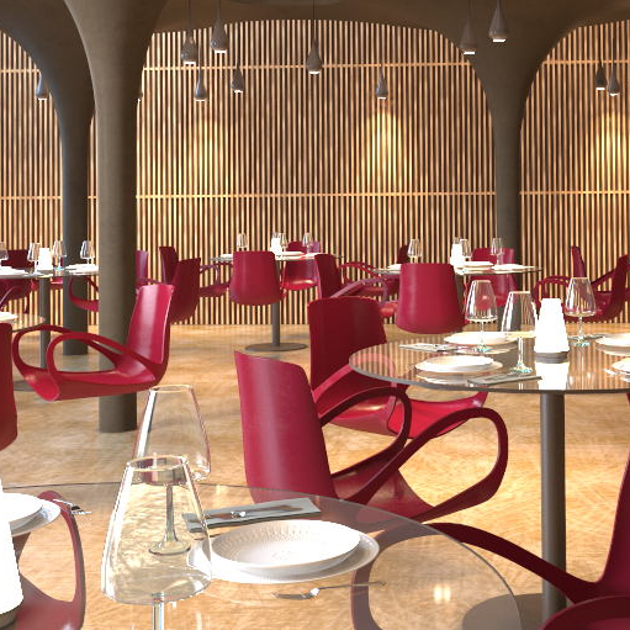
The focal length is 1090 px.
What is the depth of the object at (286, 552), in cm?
193.8
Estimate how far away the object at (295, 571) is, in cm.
193.7
